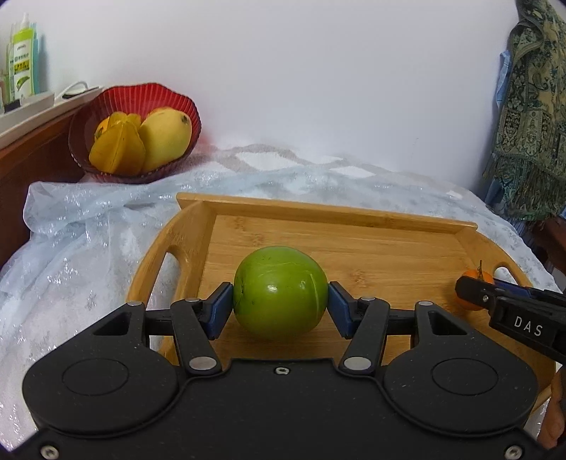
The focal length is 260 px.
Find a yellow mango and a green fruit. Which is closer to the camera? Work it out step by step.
Yellow mango: at (166, 138), depth: about 31.3 cm
Green fruit: at (279, 292), depth: about 12.2 cm
Compare the depths: 12.2 < 31.3
Closer to the camera: green fruit
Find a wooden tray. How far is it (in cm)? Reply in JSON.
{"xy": [371, 244], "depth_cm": 25.9}
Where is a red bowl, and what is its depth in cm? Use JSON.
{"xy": [142, 96], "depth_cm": 38.4}
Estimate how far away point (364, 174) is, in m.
0.470
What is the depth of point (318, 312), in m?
0.129
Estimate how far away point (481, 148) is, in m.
0.545
